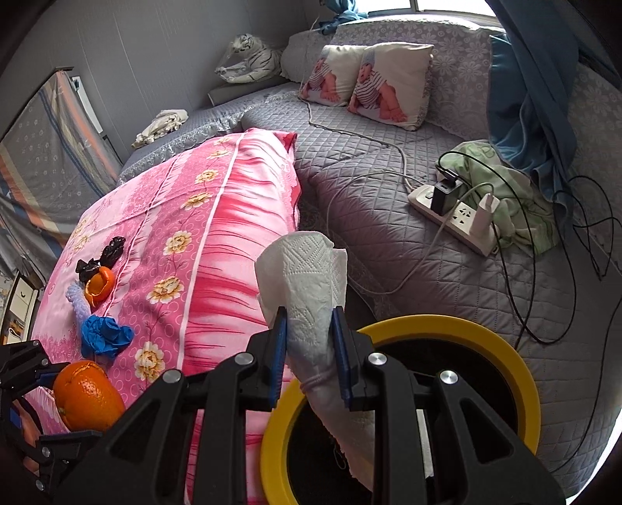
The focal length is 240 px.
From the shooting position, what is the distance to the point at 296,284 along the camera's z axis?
4.55 inches

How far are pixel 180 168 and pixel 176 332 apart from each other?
1.369 ft

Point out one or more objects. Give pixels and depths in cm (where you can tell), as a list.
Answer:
- yellow-rimmed bin [521,373]
- white paper towel [306,280]: 11.7 cm

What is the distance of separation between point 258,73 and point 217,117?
793 mm

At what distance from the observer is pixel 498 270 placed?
31.3 cm

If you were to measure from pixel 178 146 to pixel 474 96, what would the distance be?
154.2 cm

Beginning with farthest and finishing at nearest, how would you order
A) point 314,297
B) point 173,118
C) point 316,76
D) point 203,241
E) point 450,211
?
point 173,118
point 316,76
point 450,211
point 203,241
point 314,297

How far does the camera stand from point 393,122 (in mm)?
752

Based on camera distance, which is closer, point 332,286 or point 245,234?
point 332,286

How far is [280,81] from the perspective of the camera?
5.660 feet

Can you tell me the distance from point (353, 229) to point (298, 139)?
42.8 cm

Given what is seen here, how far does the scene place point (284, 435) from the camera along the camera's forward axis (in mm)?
166

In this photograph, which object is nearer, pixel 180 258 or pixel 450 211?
pixel 180 258

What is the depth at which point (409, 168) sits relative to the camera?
54.2 cm

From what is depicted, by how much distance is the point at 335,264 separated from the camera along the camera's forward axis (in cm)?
13.4

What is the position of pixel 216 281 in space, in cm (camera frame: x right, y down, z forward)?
(-10.7, 3.3, 25.7)

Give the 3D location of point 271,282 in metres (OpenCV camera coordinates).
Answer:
(-0.021, 0.016, 0.127)

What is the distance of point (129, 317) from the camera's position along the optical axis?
9.22 inches
